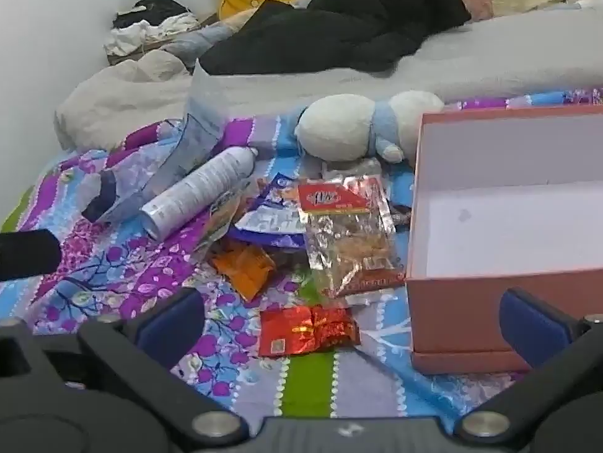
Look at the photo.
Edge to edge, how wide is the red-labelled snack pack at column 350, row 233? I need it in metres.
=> 0.104 metres
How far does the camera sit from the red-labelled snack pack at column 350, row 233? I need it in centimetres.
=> 52.9 centimetres
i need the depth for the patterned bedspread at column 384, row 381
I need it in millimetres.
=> 388 millimetres
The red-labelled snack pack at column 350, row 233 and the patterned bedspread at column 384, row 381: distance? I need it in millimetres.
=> 189 millimetres
